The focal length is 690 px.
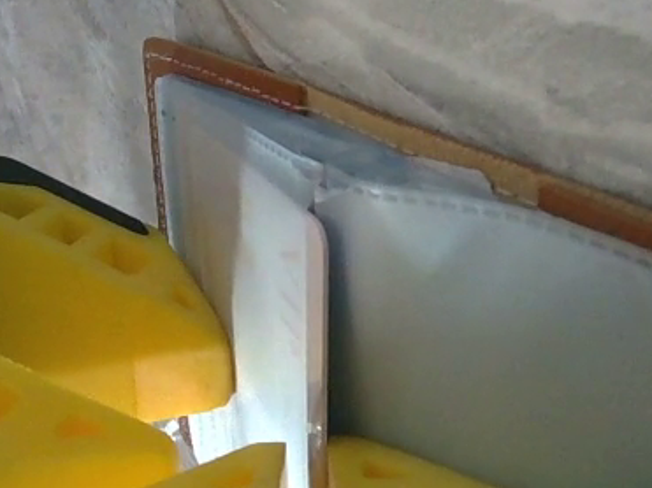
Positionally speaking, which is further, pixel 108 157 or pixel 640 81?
pixel 108 157

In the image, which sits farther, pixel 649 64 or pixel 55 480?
pixel 55 480

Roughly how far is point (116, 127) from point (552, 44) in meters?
0.15

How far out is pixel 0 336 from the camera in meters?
0.13

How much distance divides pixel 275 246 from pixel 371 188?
23 millimetres

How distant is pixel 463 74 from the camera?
0.07m

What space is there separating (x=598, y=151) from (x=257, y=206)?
0.05 meters

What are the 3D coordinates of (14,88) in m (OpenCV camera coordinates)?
(-0.161, -0.080, 0.344)

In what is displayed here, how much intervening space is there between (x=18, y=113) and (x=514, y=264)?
345mm

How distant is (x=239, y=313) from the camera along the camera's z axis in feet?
0.38

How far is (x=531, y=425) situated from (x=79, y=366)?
0.296 feet

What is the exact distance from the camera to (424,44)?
0.249 feet

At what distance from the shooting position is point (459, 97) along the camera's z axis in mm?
74

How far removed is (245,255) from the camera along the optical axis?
108mm

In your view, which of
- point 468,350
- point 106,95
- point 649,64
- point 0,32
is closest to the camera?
point 649,64

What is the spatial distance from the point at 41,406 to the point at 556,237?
68 mm

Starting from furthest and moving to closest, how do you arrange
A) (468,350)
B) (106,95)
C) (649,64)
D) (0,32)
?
1. (0,32)
2. (106,95)
3. (468,350)
4. (649,64)

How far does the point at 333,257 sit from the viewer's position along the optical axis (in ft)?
0.28

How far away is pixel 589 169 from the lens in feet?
0.20

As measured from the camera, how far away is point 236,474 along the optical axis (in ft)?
0.27

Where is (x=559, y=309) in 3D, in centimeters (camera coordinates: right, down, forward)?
(2.2, 0.6, 6.5)

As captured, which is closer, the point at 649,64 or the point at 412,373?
the point at 649,64

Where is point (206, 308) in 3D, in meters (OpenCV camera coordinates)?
(-0.022, 0.012, 0.128)
